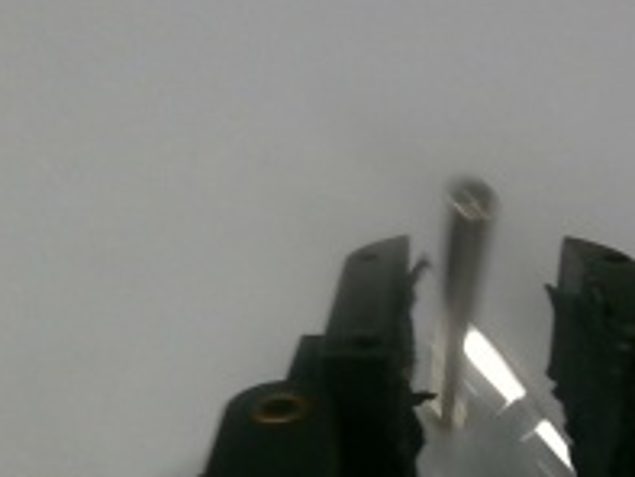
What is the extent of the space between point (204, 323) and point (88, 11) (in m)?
0.12

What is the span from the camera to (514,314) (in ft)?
0.50

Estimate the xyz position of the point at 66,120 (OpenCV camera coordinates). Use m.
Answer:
(-0.068, -0.032, 0.205)

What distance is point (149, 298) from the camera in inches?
6.59

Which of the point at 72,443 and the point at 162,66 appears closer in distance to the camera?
the point at 72,443

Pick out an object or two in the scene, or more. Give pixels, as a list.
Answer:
- blurred silver rod [465,294]

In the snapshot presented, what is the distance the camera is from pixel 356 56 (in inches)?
8.20

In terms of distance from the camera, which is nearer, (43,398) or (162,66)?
(43,398)

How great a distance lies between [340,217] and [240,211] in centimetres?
2.5

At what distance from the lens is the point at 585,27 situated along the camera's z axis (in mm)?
206

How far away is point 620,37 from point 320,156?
0.323 ft

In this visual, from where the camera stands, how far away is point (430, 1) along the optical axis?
0.22 meters

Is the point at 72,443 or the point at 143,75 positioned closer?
the point at 72,443

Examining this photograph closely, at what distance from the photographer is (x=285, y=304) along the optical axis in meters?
0.16

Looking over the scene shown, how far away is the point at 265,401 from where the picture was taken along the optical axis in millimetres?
75

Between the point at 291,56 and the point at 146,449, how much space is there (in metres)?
0.12

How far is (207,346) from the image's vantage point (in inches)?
6.22

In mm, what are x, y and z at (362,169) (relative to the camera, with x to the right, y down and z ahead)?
(12, -18, 183)
